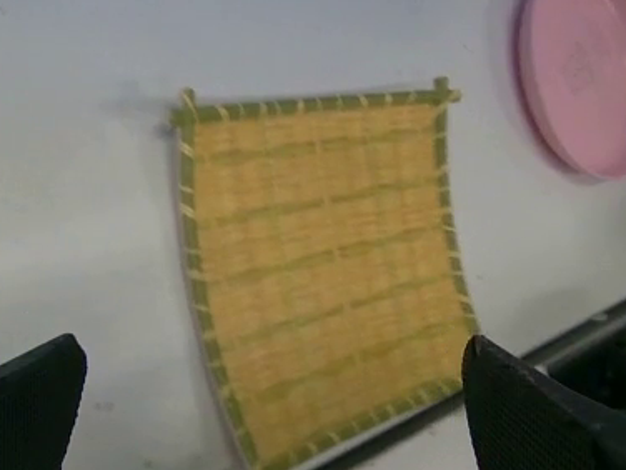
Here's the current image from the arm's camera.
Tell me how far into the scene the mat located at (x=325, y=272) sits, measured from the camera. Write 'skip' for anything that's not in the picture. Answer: About 406 mm from the camera.
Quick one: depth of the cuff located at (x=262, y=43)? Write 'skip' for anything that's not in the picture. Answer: skip
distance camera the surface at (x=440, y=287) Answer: Somewhere near 462 mm.
